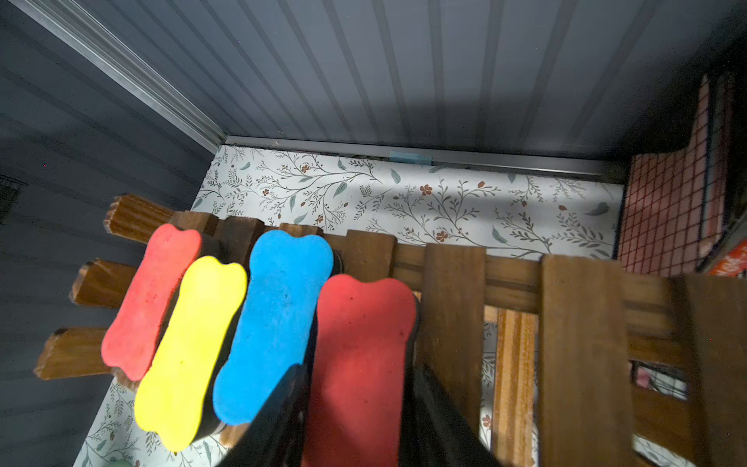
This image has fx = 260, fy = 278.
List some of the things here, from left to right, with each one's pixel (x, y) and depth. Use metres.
- yellow sponge: [170, 397], 0.111 m
- blue sponge: [288, 274], 0.114 m
- brown wooden slatted rack: [586, 318], 0.091 m

